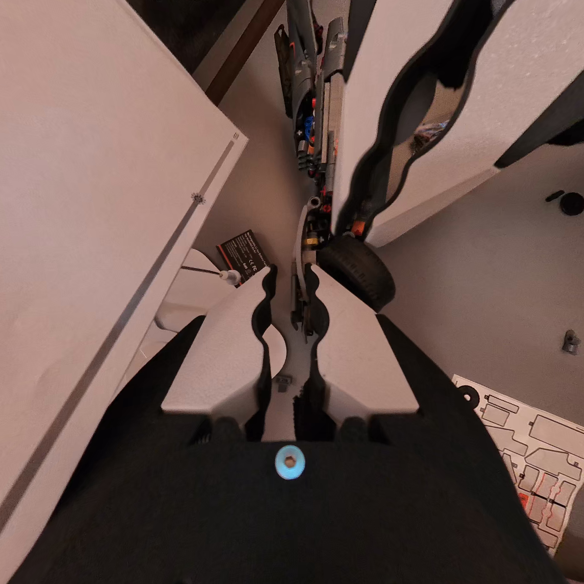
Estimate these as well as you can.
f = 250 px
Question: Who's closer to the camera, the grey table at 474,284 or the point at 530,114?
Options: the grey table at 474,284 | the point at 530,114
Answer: the point at 530,114

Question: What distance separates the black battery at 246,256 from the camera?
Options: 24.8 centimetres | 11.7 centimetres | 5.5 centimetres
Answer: 24.8 centimetres

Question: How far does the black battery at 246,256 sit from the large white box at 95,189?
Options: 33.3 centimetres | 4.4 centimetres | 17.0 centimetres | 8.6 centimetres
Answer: 17.0 centimetres

